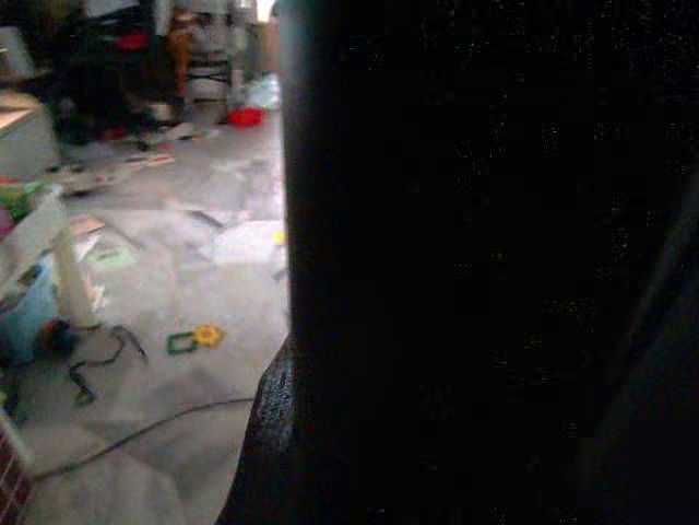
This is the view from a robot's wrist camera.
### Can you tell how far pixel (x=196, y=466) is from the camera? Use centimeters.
roughly 88.7 centimeters

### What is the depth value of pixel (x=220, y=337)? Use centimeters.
roughly 118.3 centimeters

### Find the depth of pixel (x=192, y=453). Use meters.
roughly 0.907 meters

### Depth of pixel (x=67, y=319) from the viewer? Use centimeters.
roughly 110.8 centimeters

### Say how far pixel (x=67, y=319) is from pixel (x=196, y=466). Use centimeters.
roughly 52.8 centimeters

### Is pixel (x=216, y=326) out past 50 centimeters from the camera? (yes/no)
yes

